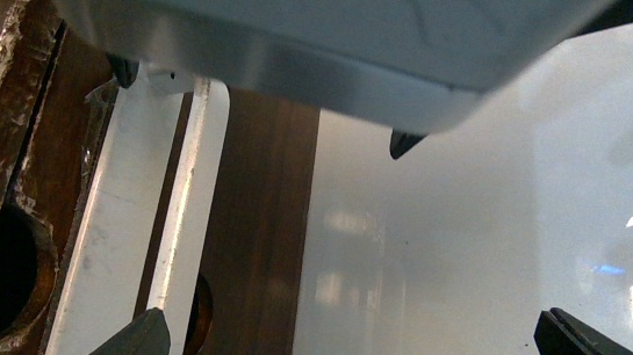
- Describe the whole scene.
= A shiny white surface with soft reflections fills the right side, while dark brown wood with worn edges and dark round openings is on the left. Two long whitish strips run at a slant over the wood. A smooth grey object with small black parts beneath it spans the top, and dark tips poke in along the bottom edge.
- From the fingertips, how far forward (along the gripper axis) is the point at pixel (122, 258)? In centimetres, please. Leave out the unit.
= 5.4
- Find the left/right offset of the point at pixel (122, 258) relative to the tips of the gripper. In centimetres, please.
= left: 7.1
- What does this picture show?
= It shows a close-up, tilted view of a glossy white surface beside dark brown wood and white strips, with a grey object across the top and dark gripper tips at the bottom.
